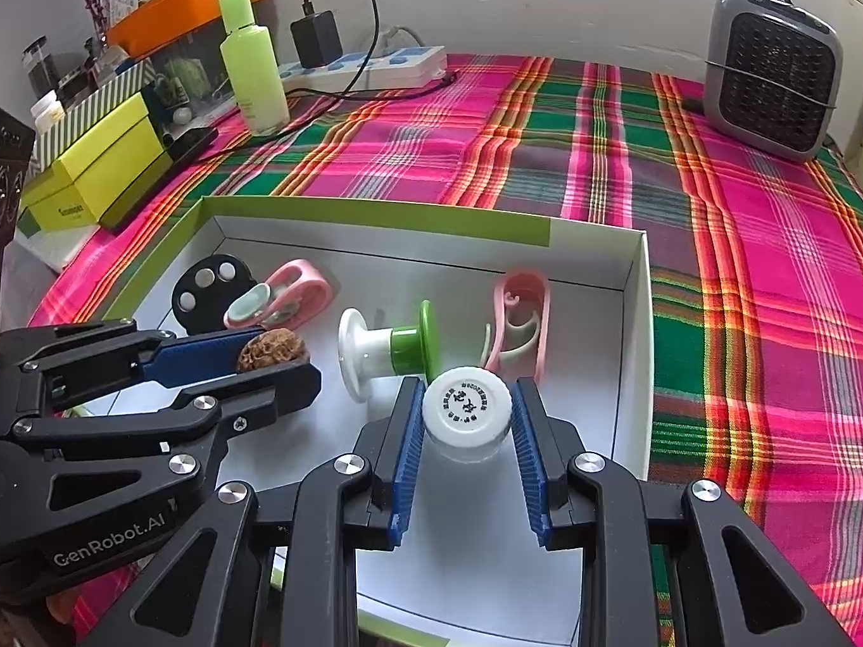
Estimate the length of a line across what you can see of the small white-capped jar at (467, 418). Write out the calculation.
Real span ≈ 2.9 cm
Edge pixels: (467, 366), (467, 461)
Apparent span = 461 - 366 = 95 px
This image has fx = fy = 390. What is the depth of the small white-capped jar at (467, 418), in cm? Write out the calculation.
Distance = focal length * real span / apparent span = 390 * 2.9 / 95 = 11.9 cm
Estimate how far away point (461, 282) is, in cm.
17.3
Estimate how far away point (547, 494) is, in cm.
7.2
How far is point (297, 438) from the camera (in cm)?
13.2
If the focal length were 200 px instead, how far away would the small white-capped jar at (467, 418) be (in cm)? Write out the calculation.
Distance = focal length * real span / apparent span = 200 * 2.9 / 95 = 6.1 cm
